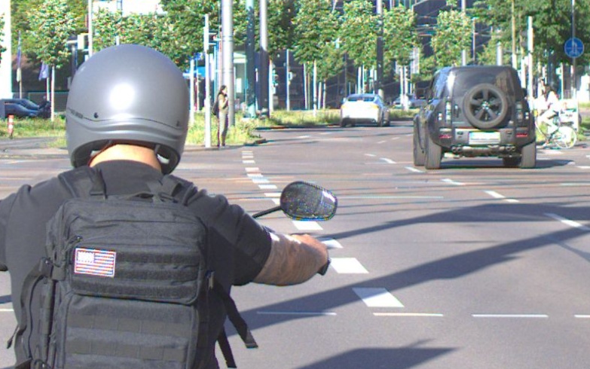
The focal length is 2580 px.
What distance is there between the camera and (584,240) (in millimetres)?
25037

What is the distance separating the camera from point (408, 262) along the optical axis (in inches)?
856

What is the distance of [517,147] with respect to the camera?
4674 centimetres

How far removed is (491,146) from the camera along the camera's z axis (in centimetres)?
4660

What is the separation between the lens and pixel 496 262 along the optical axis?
21.8 meters

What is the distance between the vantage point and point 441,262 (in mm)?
21748

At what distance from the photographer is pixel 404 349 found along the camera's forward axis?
49.4 feet

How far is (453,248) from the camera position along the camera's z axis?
931 inches

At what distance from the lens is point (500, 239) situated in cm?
2490

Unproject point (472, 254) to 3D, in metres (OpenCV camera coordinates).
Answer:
(1.55, 0.61, 22.61)
